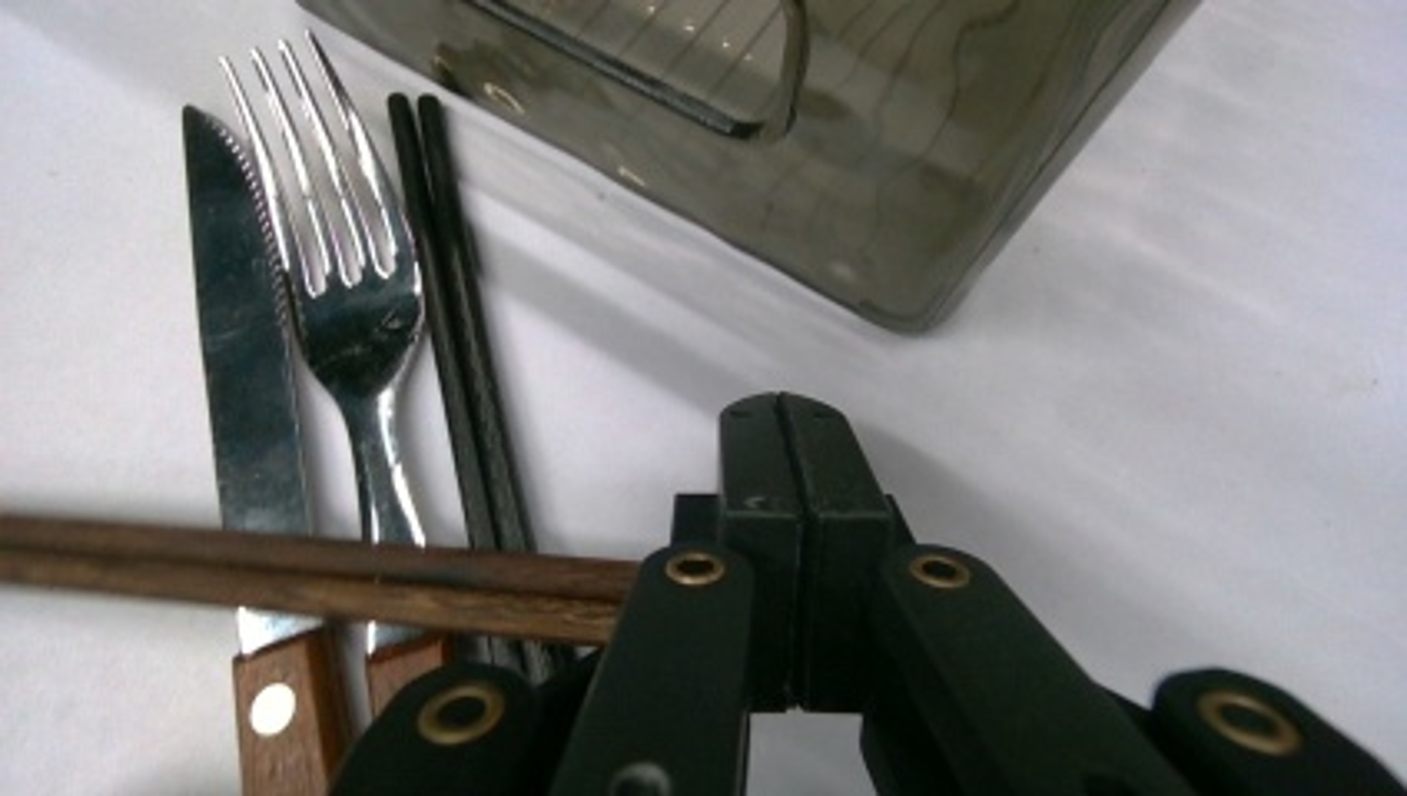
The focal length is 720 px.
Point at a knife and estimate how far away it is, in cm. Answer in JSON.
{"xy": [290, 704], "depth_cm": 9.9}
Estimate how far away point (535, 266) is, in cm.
13.3
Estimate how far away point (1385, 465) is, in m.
0.121
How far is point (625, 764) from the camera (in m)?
0.047
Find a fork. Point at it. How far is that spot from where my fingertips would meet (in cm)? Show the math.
Where the fingertips would meet: pixel (760, 440), depth: about 11.2 cm
Fork: pixel (353, 273), depth: about 12.9 cm
Ahead = object depth - fingertip depth = 12.9 - 11.2 = 1.7 cm
Right of the fingertips: about -7.2 cm
Down from the fingertips: about -2.9 cm
Distance = sqrt(ahead^2 + right^2 + down^2) = sqrt(1.7^2 + (-7.2)^2 + (-2.9)^2) = 7.9 cm
